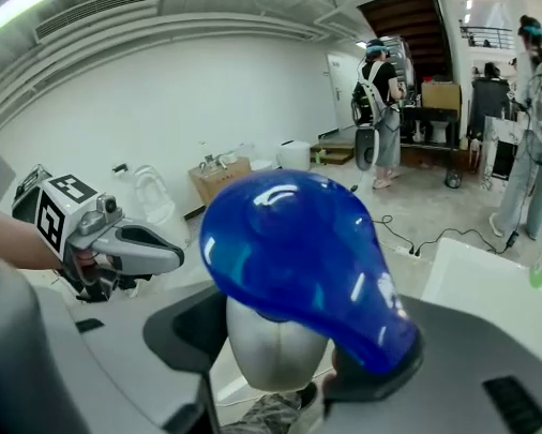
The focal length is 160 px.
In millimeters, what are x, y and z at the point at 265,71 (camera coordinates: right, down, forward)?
(-143, -2470, 2158)

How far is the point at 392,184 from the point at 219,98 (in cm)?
265.0

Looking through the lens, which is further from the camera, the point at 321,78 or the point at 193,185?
the point at 321,78

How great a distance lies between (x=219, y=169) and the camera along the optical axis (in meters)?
1.632

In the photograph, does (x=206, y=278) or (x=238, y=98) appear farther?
(x=238, y=98)

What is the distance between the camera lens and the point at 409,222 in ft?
3.697

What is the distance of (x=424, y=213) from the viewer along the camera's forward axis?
44.22 inches

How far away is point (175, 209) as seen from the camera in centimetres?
171.2

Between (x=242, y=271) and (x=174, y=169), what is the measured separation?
2433mm

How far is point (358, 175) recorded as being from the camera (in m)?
2.066

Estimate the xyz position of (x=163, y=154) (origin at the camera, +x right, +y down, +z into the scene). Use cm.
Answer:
(-144.2, -79.4, 186.6)

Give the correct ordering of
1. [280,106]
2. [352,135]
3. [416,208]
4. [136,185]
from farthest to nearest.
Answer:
[352,135]
[280,106]
[136,185]
[416,208]

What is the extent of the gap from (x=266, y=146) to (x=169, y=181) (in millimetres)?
1646

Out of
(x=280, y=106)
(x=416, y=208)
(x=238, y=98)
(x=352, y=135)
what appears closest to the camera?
(x=416, y=208)

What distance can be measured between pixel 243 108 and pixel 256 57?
99.2 centimetres

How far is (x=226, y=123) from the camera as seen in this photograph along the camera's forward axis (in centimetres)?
217.8

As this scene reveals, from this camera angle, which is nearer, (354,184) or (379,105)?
(379,105)

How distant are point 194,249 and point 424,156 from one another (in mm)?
3338

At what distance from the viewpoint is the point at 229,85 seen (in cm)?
197.8

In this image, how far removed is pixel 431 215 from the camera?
107.6 centimetres

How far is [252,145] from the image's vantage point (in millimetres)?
2339

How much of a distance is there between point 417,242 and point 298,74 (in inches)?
136.32

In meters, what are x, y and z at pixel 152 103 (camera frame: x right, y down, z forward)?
(-1.550, -1.405, 1.549)
